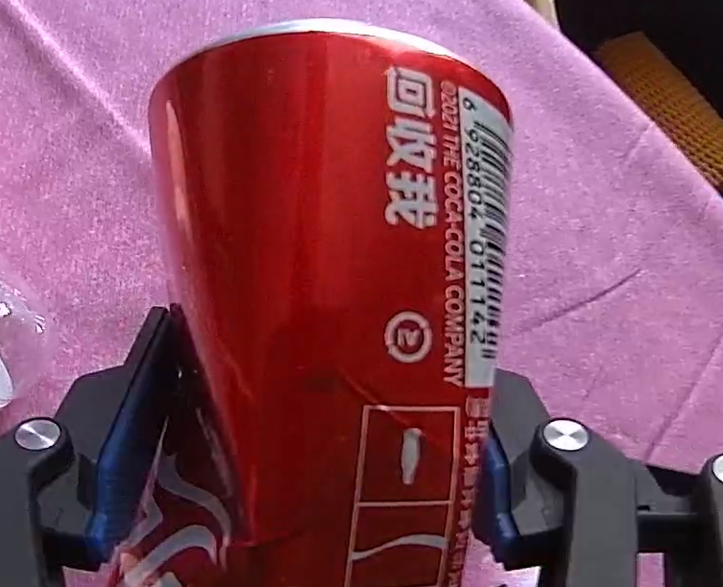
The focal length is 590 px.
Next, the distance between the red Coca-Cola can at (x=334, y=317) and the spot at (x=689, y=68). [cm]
~44 cm.

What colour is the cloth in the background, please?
The cloth is pink.

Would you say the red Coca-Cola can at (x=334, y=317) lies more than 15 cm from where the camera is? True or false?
False.

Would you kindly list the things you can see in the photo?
Drink can, gripper fingers, cloth, clear object at the left edge, yellowish-brown textured item

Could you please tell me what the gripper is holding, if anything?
A crushed Coca-Cola can

